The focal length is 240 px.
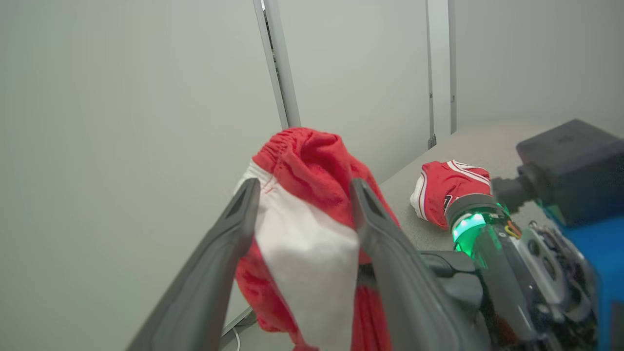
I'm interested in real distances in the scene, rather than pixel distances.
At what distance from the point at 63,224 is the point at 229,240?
0.566 m

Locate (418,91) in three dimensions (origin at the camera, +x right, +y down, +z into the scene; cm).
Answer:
(58.9, -42.2, 131.1)

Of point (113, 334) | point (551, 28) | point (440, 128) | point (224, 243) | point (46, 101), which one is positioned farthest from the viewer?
point (440, 128)

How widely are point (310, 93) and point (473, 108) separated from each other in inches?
34.14

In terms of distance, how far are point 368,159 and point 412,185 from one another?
440mm

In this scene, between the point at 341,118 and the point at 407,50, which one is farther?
the point at 407,50

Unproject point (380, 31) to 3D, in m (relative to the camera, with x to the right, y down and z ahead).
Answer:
(0.292, -0.578, 0.998)

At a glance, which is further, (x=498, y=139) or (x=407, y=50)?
(x=407, y=50)

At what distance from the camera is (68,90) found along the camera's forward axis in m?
0.405

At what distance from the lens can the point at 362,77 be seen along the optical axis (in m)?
0.961

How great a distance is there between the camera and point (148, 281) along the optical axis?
1.757ft

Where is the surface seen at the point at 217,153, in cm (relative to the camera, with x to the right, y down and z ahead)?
(-24.1, -3.7, 61.1)

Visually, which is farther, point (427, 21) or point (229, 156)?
point (427, 21)

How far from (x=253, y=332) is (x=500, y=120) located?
1322 millimetres

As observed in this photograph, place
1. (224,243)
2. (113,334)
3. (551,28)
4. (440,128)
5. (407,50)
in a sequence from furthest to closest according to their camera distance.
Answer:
(440,128) > (407,50) > (551,28) > (113,334) > (224,243)

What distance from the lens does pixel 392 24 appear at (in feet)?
3.441

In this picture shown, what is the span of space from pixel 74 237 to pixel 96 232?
34 mm

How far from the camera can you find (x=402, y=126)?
1.248 metres

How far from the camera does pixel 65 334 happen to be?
43.8 centimetres

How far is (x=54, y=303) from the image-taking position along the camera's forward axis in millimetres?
423

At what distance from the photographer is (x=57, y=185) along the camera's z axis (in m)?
0.411

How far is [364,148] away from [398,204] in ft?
1.639

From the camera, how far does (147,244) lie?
0.526 metres
